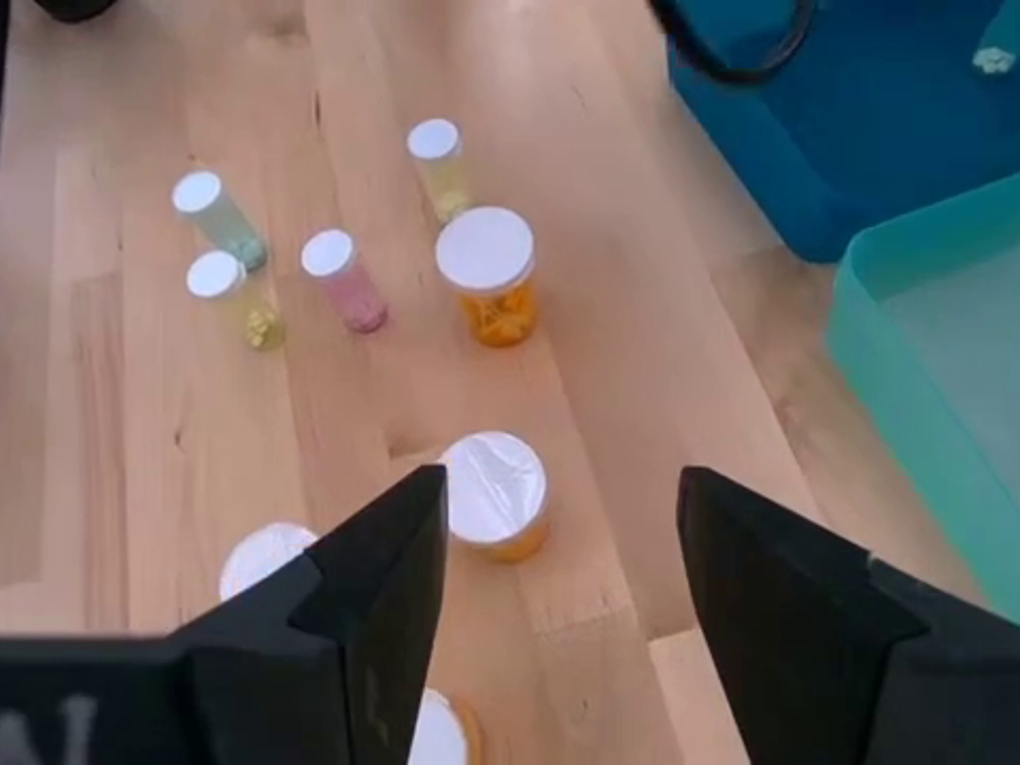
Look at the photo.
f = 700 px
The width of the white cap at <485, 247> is forty-four millimetres.
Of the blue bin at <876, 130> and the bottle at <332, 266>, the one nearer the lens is the bottle.
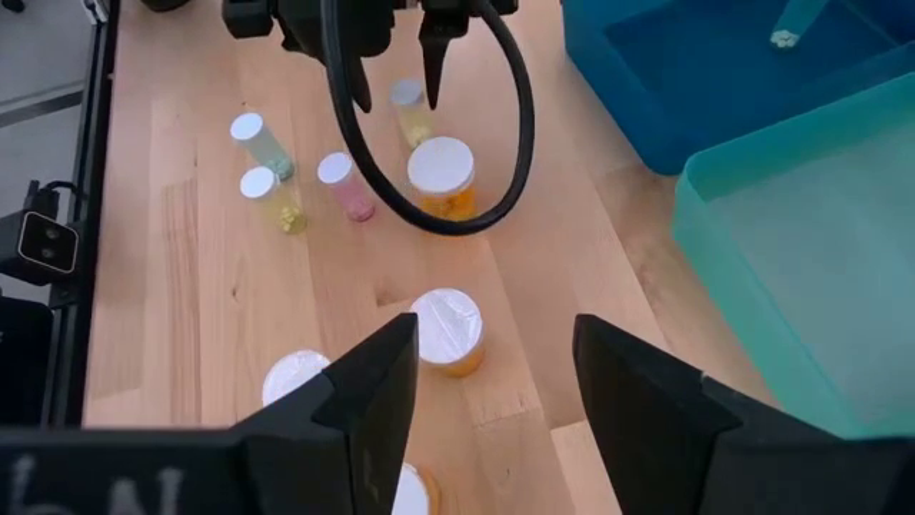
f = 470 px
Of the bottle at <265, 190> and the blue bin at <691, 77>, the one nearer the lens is the bottle.
